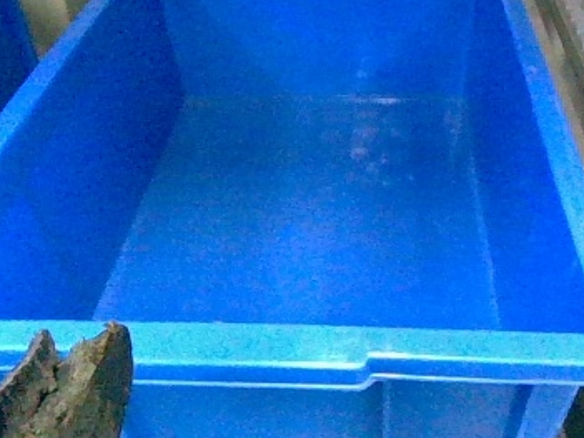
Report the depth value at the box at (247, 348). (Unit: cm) 28.0 centimetres
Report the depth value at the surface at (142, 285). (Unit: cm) 54.4 centimetres
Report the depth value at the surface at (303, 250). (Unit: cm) 56.8 centimetres
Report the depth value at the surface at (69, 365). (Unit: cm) 9.4 centimetres
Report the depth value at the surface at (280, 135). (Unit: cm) 70.3 centimetres
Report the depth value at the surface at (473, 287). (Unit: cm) 52.0 centimetres
